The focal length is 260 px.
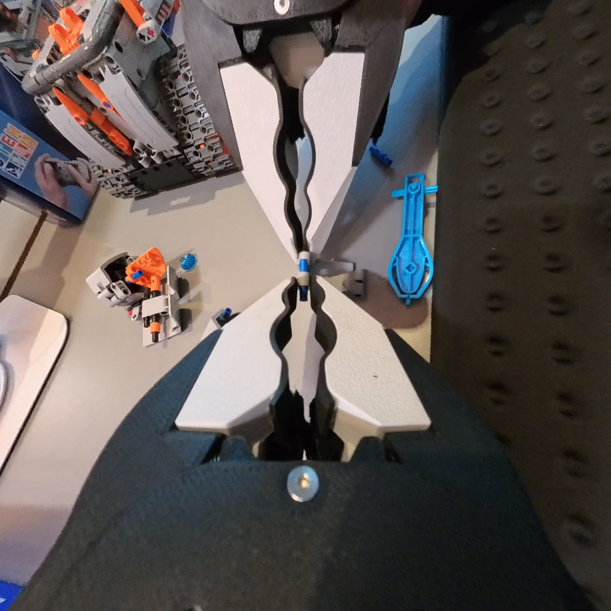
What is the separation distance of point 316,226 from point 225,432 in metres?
0.114

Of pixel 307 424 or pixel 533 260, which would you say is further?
pixel 307 424

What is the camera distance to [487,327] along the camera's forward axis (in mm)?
125

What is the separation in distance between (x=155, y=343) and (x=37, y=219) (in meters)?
0.345

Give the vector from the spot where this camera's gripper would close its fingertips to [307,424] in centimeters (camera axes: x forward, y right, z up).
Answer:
(0.9, 0.1, -9.0)

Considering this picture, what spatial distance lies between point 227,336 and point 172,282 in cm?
15.3

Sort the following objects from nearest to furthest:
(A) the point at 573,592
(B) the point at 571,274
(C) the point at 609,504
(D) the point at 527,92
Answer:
(A) the point at 573,592 → (C) the point at 609,504 → (B) the point at 571,274 → (D) the point at 527,92

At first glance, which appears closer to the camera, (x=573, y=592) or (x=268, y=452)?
(x=573, y=592)

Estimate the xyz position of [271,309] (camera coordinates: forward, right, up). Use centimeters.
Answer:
(10.5, -1.4, -0.2)

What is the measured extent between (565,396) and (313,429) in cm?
12.2

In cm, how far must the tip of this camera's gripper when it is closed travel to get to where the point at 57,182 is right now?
34.9

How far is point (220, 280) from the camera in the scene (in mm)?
220

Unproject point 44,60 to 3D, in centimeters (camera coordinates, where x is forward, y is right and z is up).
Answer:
(18.9, -19.2, 18.0)

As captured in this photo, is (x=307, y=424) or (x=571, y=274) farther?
(x=307, y=424)

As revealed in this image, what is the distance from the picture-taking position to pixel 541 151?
5.51 inches

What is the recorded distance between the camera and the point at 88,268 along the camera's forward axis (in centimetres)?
29.3

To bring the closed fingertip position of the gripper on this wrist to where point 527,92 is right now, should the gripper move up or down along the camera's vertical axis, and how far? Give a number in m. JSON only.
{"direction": "up", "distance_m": 0.111}

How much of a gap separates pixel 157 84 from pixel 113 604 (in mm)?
296

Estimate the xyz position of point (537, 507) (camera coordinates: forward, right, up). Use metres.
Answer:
(0.100, 0.091, -0.079)

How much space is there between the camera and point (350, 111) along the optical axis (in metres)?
0.112

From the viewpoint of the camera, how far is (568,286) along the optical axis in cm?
11.8

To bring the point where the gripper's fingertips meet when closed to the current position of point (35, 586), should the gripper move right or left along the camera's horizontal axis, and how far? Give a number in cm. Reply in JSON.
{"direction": "left", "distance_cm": 4.3}

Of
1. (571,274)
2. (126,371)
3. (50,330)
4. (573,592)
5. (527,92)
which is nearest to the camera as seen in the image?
(573,592)

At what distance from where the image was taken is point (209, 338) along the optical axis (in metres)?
0.090

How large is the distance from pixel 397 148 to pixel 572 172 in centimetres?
10.7

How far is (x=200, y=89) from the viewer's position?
118 mm

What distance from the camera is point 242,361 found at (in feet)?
0.265
